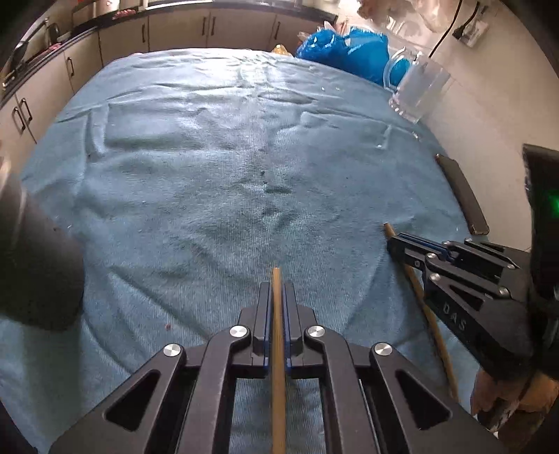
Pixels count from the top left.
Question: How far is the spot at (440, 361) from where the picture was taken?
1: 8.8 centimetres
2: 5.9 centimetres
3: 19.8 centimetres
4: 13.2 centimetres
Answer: 4

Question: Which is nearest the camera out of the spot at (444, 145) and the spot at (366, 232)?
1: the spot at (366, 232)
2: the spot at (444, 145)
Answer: 1

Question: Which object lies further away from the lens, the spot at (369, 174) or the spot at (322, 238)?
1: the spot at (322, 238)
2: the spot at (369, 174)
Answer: 2

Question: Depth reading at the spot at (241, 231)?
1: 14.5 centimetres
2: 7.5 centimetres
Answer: 1

